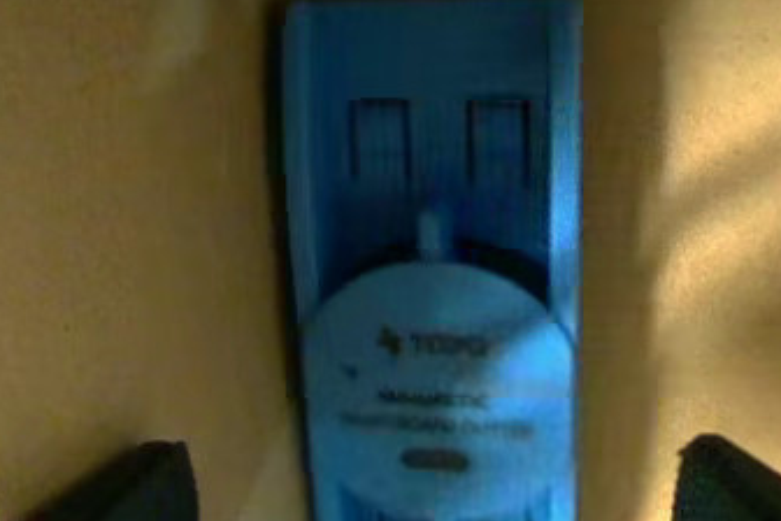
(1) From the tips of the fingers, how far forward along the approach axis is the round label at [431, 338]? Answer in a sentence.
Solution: Along the tool axis, the round label at [431, 338] sits beyond the tool tip by 0.046m.
